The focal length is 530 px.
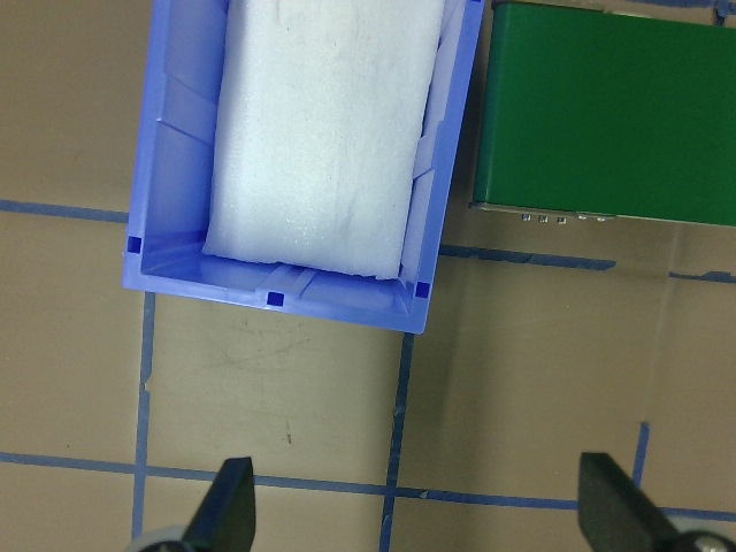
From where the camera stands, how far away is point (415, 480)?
1.668ft

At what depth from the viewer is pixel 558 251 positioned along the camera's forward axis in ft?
1.585

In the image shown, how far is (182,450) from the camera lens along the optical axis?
49.8 cm

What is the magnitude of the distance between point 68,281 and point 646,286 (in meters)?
0.524

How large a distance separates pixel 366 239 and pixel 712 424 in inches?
14.98

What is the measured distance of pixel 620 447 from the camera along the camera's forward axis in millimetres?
510

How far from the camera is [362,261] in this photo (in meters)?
0.449

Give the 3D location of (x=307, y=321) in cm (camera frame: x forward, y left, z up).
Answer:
(48.5, 6.0, -4.2)

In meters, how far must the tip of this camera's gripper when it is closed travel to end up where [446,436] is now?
0.360

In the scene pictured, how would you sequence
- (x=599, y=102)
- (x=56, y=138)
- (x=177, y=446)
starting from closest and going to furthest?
(x=599, y=102) < (x=56, y=138) < (x=177, y=446)

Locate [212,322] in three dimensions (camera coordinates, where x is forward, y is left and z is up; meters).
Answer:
(0.483, 0.146, -0.043)

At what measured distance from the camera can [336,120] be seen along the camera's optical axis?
433 millimetres

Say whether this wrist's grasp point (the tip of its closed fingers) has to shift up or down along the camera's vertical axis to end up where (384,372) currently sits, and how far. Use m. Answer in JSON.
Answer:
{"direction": "down", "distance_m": 0.032}

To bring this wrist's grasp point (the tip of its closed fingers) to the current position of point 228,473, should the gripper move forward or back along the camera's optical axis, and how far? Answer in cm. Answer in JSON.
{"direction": "back", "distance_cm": 2.5}

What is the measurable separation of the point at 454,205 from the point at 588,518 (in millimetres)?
359

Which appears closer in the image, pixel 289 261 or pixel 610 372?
pixel 289 261

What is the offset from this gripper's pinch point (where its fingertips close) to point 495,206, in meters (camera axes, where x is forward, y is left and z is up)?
(0.252, -0.083, 0.112)

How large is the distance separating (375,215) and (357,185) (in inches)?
1.14

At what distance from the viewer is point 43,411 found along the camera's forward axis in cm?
49.0

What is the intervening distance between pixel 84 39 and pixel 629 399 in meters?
0.584

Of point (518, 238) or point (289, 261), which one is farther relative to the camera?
point (518, 238)

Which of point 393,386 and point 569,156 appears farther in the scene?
point 393,386

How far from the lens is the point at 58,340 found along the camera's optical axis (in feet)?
1.578

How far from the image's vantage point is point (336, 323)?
48.6cm

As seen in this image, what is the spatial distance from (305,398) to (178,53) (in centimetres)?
30.5

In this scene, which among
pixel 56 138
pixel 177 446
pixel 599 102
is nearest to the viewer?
pixel 599 102

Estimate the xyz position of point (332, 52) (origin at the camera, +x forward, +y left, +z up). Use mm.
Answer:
(427, 32, 179)
